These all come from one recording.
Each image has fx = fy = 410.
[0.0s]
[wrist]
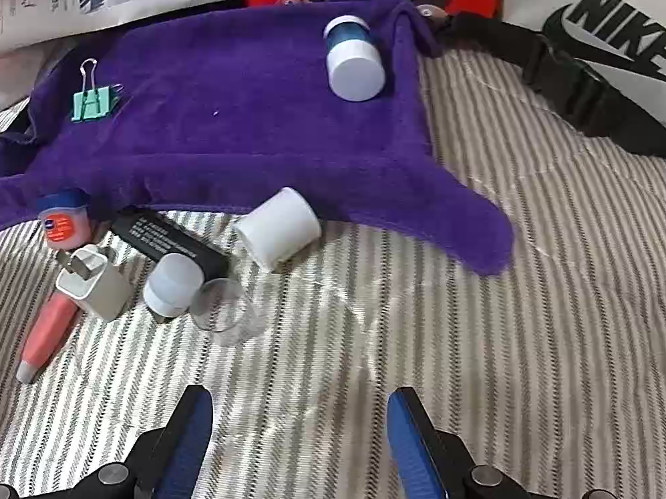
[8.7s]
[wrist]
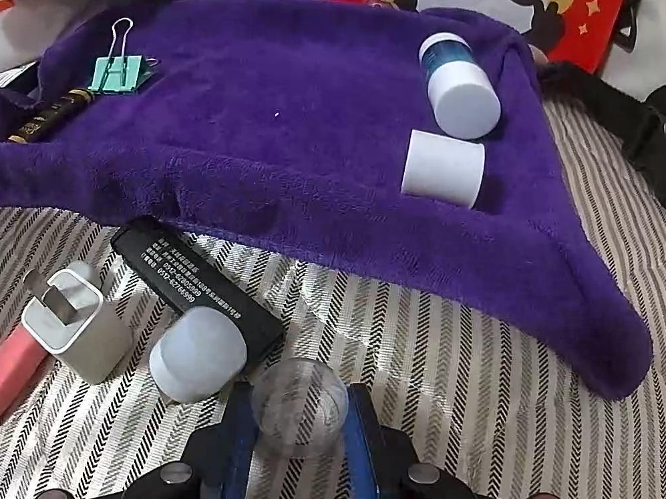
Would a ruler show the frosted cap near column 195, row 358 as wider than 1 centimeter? Yes.
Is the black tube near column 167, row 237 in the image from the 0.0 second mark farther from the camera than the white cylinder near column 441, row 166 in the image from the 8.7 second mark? Yes.
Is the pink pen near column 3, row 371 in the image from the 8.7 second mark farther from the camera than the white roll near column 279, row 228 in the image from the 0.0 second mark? No.
